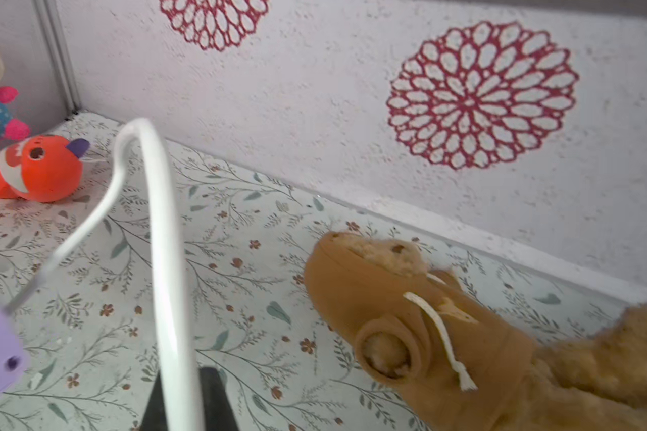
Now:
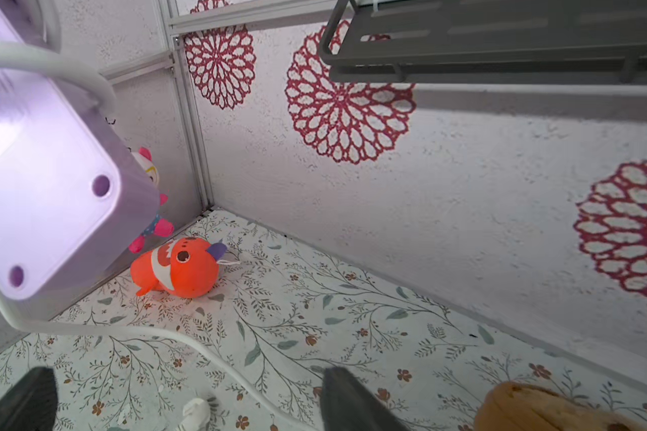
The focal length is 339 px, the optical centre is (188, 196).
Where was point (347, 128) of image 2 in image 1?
[213, 9]
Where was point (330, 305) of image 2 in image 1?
[196, 194]
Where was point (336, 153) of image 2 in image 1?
[202, 39]
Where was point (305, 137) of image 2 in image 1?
[172, 21]
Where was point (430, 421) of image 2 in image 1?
[272, 277]
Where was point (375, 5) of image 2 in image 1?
out of view
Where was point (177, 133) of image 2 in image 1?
[26, 15]
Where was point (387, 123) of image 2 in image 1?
[249, 3]
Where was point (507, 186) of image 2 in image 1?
[343, 68]
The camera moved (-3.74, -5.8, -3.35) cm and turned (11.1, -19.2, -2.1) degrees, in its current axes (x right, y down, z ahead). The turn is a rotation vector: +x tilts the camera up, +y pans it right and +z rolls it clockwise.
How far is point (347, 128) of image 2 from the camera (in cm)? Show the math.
Same point in image 1: (213, 9)
Lens distortion: small, but non-square pixels can throw off triangulation
Estimated depth ≈ 55.1 cm
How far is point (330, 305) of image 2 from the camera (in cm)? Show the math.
Same point in image 1: (196, 194)
Lens distortion: small, but non-square pixels can throw off triangulation
Estimated depth ≈ 55.4 cm
